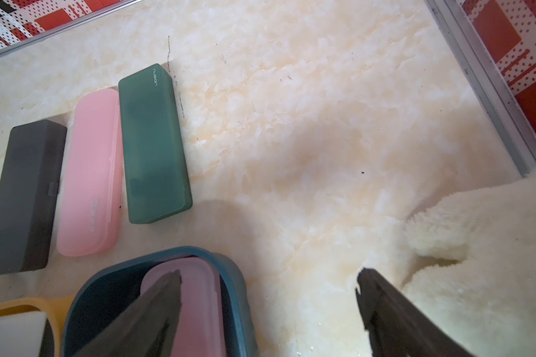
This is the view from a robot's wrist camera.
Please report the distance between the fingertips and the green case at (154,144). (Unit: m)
0.256 meters

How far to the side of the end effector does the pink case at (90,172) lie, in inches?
Left: 9.9 inches

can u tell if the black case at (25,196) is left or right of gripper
Left

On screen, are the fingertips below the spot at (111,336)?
Nope

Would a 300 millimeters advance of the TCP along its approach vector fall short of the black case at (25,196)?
Nope

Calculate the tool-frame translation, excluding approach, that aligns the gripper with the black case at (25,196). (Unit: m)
Left: 0.342 meters / down: 0.084 meters

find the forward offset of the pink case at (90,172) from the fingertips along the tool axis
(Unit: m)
0.205 meters

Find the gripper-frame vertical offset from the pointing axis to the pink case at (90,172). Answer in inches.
Down: 2.2 inches

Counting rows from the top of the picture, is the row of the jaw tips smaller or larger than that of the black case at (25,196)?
Larger

